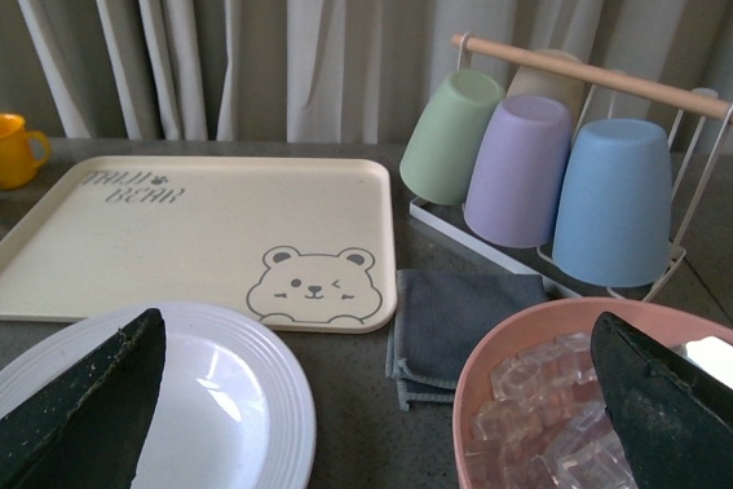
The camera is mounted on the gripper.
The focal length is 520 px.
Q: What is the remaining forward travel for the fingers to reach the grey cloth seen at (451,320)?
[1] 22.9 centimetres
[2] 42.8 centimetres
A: [1] 22.9 centimetres
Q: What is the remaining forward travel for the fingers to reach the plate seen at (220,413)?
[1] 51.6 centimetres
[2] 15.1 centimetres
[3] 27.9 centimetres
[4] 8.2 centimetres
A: [2] 15.1 centimetres
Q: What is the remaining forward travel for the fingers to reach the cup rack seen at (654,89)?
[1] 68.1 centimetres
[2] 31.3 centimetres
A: [2] 31.3 centimetres
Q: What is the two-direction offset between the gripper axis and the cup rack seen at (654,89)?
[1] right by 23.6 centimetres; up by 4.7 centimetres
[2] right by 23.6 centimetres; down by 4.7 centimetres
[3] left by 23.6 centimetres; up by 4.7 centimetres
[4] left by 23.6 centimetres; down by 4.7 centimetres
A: [2] right by 23.6 centimetres; down by 4.7 centimetres
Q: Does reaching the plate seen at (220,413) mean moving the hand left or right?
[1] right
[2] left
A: [2] left
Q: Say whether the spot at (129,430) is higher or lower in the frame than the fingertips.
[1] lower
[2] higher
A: [1] lower
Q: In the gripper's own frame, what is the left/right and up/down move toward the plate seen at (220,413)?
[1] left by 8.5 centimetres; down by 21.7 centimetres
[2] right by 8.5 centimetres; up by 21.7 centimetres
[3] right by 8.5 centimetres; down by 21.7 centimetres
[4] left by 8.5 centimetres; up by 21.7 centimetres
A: [1] left by 8.5 centimetres; down by 21.7 centimetres
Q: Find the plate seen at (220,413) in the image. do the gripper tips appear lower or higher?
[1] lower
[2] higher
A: [2] higher
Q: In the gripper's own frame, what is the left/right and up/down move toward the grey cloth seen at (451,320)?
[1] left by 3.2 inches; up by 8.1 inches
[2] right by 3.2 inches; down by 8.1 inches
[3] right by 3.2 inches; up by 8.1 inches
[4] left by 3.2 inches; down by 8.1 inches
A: [2] right by 3.2 inches; down by 8.1 inches
